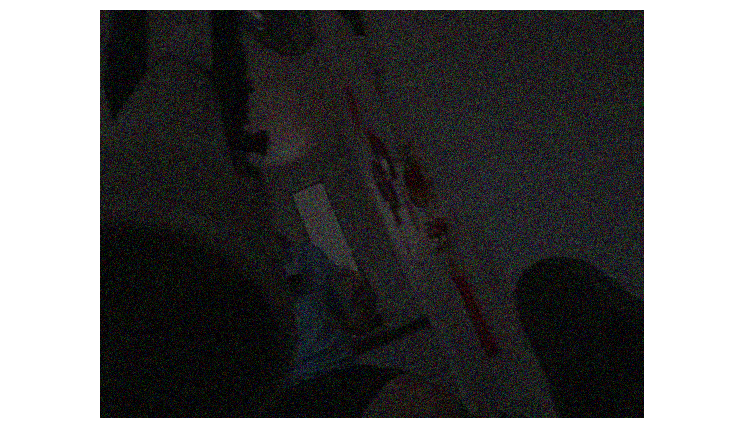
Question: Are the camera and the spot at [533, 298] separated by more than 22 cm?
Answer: no

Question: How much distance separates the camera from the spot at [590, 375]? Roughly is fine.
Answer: 7 cm

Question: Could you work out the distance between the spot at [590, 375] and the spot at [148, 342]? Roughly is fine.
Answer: 6 cm

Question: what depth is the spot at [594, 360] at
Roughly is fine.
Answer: 7 cm

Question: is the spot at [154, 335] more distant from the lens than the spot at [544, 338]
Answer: no

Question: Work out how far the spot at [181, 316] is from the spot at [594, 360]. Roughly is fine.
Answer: 6 cm

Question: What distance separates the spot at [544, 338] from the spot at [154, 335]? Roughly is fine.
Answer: 6 cm

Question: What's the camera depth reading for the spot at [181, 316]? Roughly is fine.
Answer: 7 cm

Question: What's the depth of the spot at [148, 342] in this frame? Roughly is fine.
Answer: 7 cm

